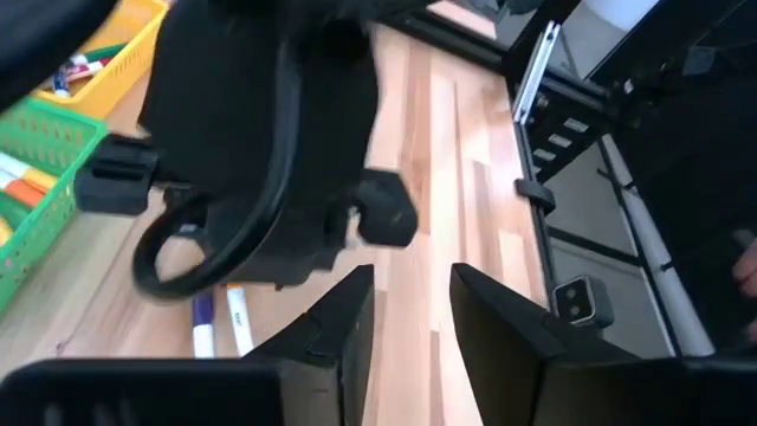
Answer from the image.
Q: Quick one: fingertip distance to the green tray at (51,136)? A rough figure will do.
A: Around 0.30 meters
